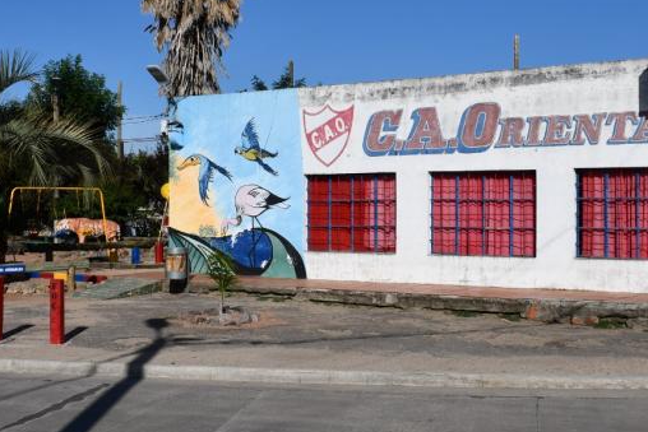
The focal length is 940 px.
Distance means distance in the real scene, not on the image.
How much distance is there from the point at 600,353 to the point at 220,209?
35.6 feet

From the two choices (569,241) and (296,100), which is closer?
(569,241)

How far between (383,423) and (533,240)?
9572 mm

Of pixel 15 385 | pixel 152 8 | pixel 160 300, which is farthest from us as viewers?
pixel 152 8

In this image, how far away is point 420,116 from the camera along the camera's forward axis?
59.9 feet

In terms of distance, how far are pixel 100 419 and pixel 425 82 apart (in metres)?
11.3

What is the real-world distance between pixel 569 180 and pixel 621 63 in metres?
2.26

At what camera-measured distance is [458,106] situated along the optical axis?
17.8 metres

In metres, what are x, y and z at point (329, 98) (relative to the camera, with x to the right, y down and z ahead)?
(0.12, -2.42, 19.37)

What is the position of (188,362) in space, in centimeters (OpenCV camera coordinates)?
(-160, 174, 1130)

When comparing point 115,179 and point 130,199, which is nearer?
point 115,179

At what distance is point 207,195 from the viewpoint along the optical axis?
20956mm

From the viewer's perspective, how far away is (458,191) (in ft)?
59.0

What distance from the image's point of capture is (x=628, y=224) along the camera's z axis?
640 inches

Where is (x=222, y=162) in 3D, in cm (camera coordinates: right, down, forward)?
(-221, -118, 2073)

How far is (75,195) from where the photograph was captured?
131ft

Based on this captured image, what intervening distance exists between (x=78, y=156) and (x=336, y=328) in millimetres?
8279

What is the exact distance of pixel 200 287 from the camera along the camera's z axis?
19.8 metres

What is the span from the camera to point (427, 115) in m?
18.2

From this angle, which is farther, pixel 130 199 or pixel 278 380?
pixel 130 199

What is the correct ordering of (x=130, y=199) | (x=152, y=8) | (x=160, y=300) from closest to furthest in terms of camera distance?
1. (x=160, y=300)
2. (x=152, y=8)
3. (x=130, y=199)

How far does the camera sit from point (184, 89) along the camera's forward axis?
2705 cm

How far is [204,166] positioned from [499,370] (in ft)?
38.4
